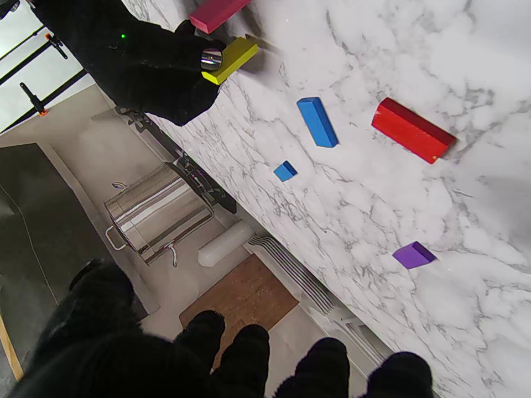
### Were this image turned on its side clockwise, would the blue domino seen at (311,106) be shown above or below the small purple plastic domino seen at (414,256)?
Options: above | below
above

### Suppose we store range-from-camera for the small purple plastic domino seen at (414,256) and the red domino seen at (423,139). Which gets the minimum of the two ranges, the red domino seen at (423,139) or the small purple plastic domino seen at (414,256)?
Options: the small purple plastic domino | the red domino
the red domino

### Say someone nudges the small purple plastic domino seen at (414,256) straight away from the middle of the picture. Would it slide left or right?
Options: left | right
right

### Does the red domino seen at (423,139) appear somewhere other than left of the photo's centre?
Options: yes | no
yes

### Were the red domino seen at (423,139) and the blue domino seen at (311,106) swapped, would the camera then see the blue domino seen at (311,106) to the left or right of the red domino seen at (423,139)?
Options: left | right
right

